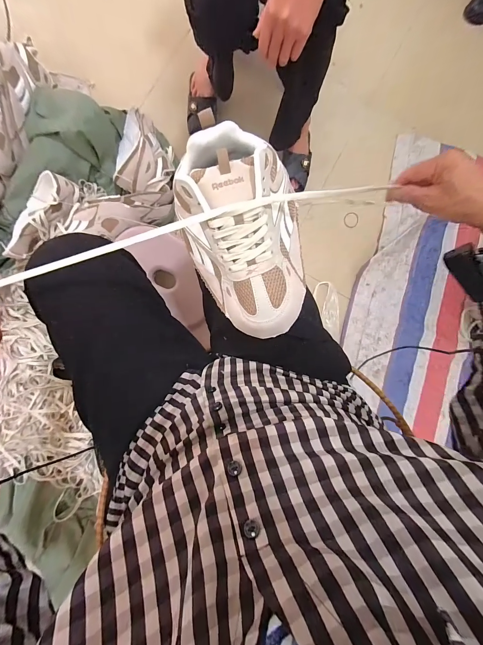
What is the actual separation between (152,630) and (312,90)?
85.8 cm

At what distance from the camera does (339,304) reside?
2.604ft

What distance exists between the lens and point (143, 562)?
190 mm

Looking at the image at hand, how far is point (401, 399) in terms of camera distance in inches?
31.41

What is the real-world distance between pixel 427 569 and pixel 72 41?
130.3 cm

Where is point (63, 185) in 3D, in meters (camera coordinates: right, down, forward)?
(-0.428, -0.329, 0.632)

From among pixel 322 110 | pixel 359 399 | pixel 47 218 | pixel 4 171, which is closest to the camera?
pixel 359 399

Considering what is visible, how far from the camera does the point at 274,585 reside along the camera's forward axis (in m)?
0.154

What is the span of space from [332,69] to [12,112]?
0.913m

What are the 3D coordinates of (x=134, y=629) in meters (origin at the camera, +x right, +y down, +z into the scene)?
(-0.067, 0.194, 0.166)

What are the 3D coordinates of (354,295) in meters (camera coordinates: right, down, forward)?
(0.346, -0.081, 0.804)

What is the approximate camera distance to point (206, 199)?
10.97 inches

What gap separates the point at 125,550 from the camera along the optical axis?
0.195 metres

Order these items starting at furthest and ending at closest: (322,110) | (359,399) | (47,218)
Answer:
(322,110) > (47,218) > (359,399)

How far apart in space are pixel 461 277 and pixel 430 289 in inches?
22.58

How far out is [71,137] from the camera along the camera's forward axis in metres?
0.632

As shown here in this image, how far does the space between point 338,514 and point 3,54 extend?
1.082m

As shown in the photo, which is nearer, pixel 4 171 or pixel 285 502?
pixel 285 502

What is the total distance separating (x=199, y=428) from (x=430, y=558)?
0.684ft

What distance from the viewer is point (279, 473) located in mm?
210

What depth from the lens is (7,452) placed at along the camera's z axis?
0.658 meters

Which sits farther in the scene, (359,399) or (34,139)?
(34,139)

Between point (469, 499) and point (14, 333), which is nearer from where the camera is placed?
point (469, 499)
